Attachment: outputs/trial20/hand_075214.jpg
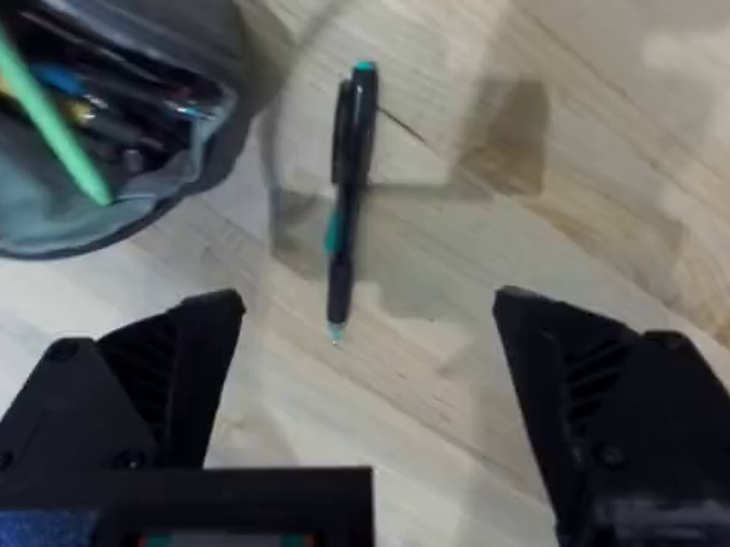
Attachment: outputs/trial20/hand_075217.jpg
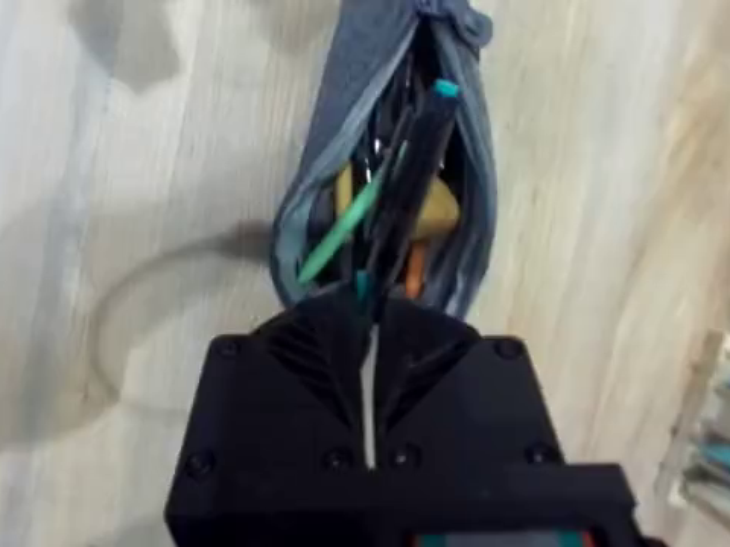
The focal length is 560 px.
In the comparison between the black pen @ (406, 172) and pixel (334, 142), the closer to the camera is the black pen @ (406, 172).
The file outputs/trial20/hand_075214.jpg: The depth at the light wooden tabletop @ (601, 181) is 24 cm.
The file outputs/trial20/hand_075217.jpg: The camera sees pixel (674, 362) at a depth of 40 cm.
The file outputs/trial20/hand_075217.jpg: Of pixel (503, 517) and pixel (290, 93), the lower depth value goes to pixel (503, 517).
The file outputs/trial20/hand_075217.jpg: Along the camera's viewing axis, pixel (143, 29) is 34 cm out.
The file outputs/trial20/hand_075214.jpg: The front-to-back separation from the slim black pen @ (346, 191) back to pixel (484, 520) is 9 cm.
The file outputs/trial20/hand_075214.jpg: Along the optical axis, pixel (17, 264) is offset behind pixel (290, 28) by 8 cm.
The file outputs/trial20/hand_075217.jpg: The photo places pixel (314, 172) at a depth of 27 cm.
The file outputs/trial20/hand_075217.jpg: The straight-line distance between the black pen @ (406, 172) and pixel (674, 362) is 32 cm.
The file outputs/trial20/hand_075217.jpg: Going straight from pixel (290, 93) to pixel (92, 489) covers 29 cm.
